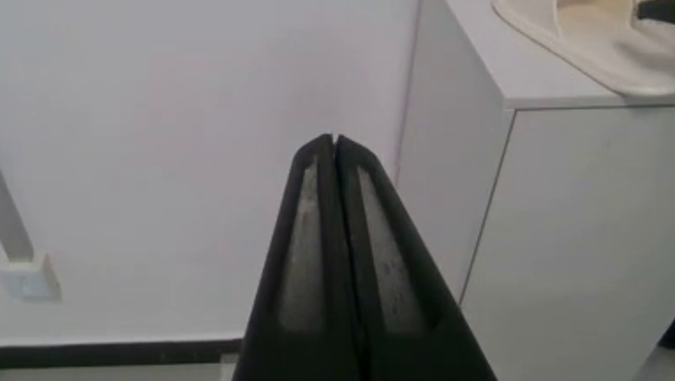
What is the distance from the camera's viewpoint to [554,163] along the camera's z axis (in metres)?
0.404

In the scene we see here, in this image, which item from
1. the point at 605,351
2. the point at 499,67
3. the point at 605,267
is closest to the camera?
the point at 499,67

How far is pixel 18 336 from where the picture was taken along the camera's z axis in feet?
2.851

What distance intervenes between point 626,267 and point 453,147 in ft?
0.577

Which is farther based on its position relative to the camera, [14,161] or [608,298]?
[14,161]

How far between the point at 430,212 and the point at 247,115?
232 millimetres

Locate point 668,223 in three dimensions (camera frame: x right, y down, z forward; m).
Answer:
(0.256, 0.025, 0.469)

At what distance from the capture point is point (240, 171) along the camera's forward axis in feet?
2.291

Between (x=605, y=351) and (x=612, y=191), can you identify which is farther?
(x=605, y=351)

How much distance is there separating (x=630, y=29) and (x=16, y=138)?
0.614m

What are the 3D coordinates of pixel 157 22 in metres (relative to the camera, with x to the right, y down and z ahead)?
(-0.180, -0.169, 0.561)

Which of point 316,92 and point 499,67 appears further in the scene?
point 316,92

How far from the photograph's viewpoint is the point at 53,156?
65.1 cm

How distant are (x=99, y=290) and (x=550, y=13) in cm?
68.7

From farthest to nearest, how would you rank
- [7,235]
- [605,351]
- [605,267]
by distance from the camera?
[7,235], [605,351], [605,267]

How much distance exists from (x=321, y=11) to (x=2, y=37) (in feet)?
1.063

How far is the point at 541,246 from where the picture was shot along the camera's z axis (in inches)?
18.23

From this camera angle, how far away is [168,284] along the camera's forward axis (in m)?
0.824

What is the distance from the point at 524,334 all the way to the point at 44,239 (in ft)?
1.955

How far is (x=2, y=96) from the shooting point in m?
0.592

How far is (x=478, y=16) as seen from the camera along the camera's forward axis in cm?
46.7

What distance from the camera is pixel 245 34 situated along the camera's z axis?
22.90 inches

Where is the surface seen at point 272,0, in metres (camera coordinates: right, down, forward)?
(-0.065, -0.187, 0.563)
